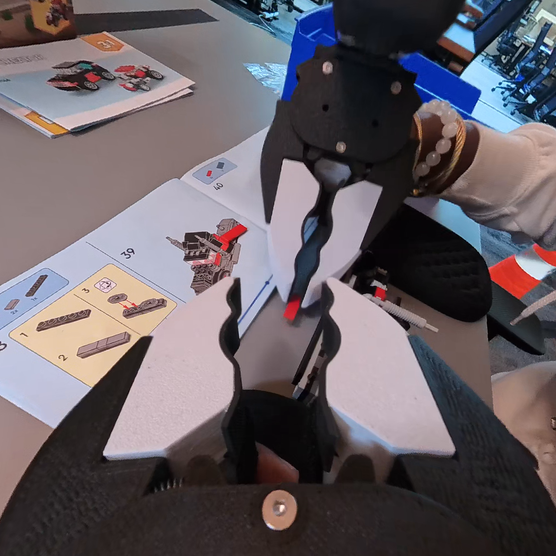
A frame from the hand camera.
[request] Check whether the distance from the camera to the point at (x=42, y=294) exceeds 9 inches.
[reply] no
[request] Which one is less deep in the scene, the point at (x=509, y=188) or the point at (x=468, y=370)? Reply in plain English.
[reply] For the point at (x=509, y=188) versus the point at (x=468, y=370), closer to the camera is the point at (x=468, y=370).
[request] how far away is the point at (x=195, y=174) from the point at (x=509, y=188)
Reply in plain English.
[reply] A string stretched from the point at (x=509, y=188) to the point at (x=195, y=174) would measure 12 inches.
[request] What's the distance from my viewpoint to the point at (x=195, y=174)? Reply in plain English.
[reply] In this image, the depth of the point at (x=195, y=174) is roughly 11 inches.
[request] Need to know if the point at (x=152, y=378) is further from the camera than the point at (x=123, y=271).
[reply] no
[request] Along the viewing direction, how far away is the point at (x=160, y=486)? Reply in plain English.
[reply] The depth at the point at (x=160, y=486) is 2 inches.
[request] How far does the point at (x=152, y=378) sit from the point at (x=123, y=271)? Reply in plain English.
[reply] The segment joining the point at (x=123, y=271) and the point at (x=152, y=378) has a length of 6 inches.
